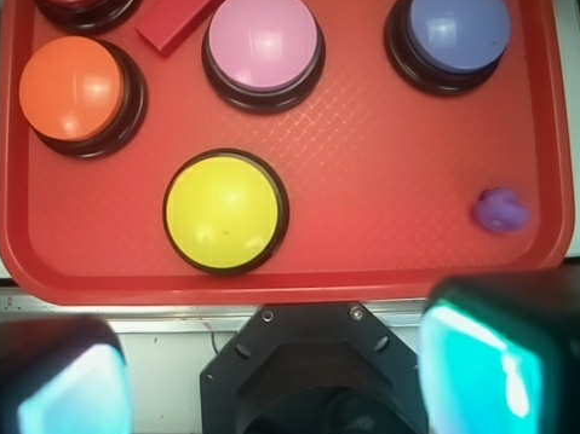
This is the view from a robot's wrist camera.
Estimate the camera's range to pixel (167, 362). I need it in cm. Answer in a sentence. Relative to the camera, pixel (167, 362) sits at a depth of 28.0 centimetres.
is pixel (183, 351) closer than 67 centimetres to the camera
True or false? True.
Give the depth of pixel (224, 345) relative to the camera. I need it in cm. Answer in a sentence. Seen from the camera, pixel (224, 345) lies at a depth of 27.6 centimetres.
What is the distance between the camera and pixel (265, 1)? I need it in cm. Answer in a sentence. In this image, the depth of pixel (265, 1) is roughly 25.0 centimetres.
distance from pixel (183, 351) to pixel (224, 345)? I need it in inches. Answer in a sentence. Measured point to point, pixel (183, 351) and pixel (224, 345) are 1.2 inches apart.
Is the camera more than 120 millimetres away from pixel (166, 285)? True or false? True.
